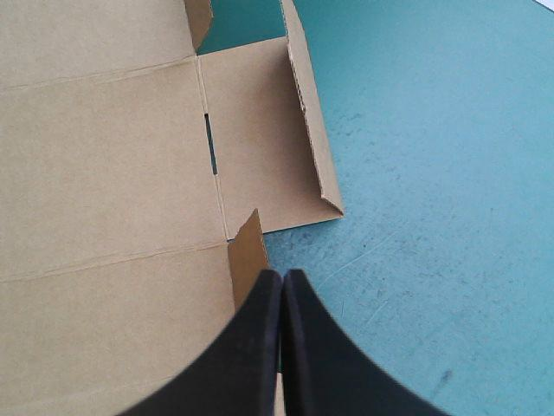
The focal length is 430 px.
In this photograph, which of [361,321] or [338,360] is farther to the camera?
[361,321]

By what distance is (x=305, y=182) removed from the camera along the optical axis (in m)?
0.386

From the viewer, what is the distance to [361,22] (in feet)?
1.410

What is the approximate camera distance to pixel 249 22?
43.0 cm

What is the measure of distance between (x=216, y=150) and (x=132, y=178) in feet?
0.262

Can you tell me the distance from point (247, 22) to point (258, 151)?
137 millimetres

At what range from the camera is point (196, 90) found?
408 mm

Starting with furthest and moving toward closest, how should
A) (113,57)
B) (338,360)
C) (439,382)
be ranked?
(113,57)
(439,382)
(338,360)

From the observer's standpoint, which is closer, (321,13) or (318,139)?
(318,139)

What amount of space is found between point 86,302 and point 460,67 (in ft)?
1.315

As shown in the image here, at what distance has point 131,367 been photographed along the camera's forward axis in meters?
0.346

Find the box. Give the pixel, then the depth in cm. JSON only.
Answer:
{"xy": [105, 147], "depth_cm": 39.3}

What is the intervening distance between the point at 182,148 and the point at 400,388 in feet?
1.143

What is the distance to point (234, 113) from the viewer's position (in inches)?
15.84

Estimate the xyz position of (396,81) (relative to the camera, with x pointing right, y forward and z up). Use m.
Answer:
(0.116, 0.413, 0.103)

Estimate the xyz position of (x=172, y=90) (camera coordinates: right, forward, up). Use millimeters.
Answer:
(-98, 408, 92)

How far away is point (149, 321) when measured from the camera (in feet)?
1.163

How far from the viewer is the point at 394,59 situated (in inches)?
16.50
